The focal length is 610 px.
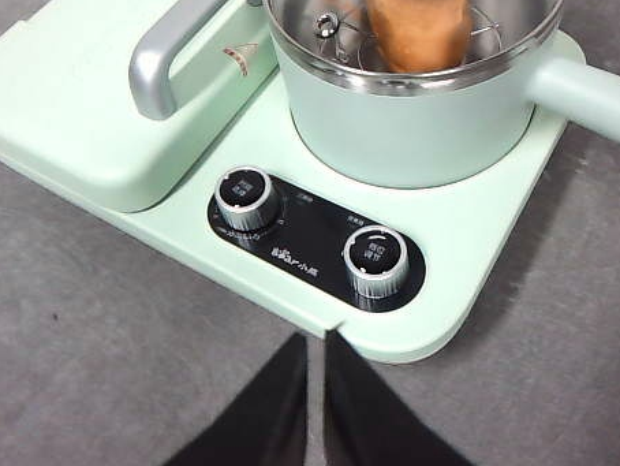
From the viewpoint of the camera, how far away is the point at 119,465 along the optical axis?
352 mm

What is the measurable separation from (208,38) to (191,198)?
104mm

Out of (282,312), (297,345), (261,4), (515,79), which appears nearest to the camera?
(297,345)

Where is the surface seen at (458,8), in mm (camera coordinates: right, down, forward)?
(77, -117, 316)

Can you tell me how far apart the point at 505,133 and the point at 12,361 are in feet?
1.077

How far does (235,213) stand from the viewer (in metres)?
0.340

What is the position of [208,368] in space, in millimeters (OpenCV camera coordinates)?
(-61, 81, 374)

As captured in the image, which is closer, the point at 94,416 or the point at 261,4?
the point at 94,416

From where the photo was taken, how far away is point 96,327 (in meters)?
0.398

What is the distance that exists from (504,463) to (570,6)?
14.16 inches

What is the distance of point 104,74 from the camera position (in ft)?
1.273

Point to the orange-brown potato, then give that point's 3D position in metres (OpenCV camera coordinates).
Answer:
(418,15), at (0.056, -0.112, 0.314)

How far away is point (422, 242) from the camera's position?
336mm

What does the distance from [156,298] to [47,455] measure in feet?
0.351

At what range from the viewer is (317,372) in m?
0.360

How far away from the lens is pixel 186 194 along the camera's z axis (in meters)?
0.372

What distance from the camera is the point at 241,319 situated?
387 mm

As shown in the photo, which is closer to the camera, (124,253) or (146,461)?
(146,461)
